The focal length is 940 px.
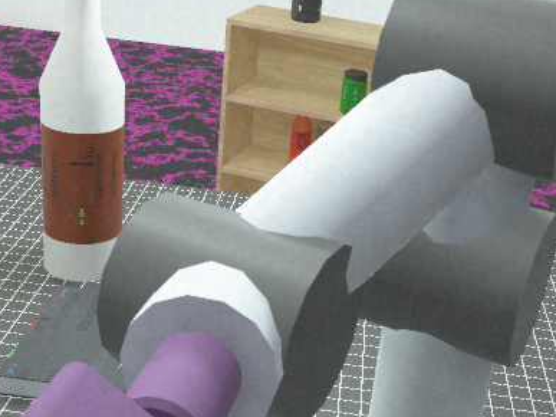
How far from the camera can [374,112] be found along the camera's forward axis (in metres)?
0.486

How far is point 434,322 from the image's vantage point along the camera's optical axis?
0.536 meters

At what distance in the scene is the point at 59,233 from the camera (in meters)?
0.894

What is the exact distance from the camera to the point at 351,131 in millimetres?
483

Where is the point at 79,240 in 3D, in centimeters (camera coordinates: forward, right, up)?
(89.3, -18.7, -3.1)

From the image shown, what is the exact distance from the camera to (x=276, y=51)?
2564mm

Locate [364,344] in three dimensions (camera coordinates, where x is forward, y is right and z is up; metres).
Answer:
(0.848, 0.079, -0.123)

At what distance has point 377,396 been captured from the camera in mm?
595

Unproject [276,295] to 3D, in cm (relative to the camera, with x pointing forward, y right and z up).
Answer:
(42.7, -0.1, -4.0)

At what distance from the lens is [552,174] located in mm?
491

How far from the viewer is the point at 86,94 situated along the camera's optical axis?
0.839m

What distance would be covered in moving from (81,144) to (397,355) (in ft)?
1.341

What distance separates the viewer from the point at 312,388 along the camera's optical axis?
18.35 inches
